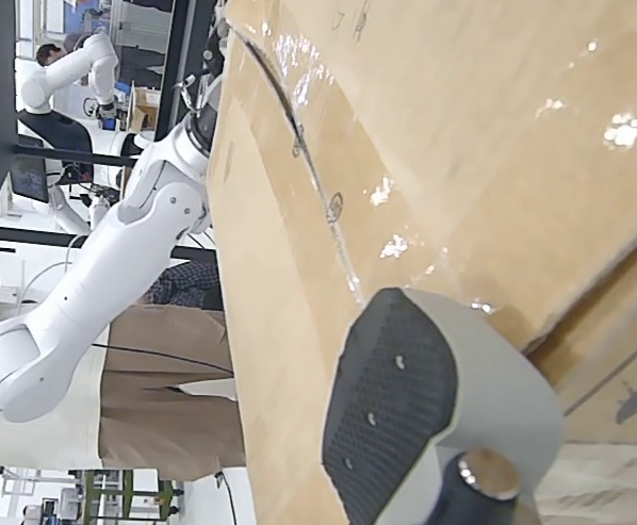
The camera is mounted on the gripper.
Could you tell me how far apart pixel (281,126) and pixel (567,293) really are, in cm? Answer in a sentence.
The real-world distance between pixel (281,126) and pixel (567,293) is approximately 16.3 centimeters.
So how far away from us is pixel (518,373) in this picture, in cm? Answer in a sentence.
From where the picture was taken, pixel (518,373) is about 8.8 centimeters away.
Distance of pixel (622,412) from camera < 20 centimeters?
Yes
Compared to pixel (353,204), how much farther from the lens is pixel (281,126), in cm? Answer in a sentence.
Subtracting the depth of pixel (353,204) from that of pixel (281,126) gives 7.1 centimeters.
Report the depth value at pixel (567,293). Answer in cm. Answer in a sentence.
The camera sees pixel (567,293) at a depth of 9.2 centimeters.
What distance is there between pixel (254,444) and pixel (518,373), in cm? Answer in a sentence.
The straight-line distance between pixel (254,444) and pixel (518,373) is 15.9 centimeters.
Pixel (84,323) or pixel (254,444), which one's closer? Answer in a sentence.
Between pixel (254,444) and pixel (84,323), the one more in the foreground is pixel (254,444).
